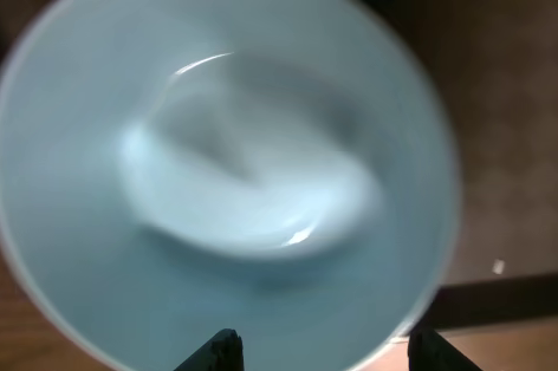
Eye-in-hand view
Should the hand be moved left or right to match up with the bowl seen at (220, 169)?
left
How far does the hand have to reach forward to get level with the bowl? In cm, please. Just the number.
6.3
Up or down in my own frame, to aim at the bowl?
up
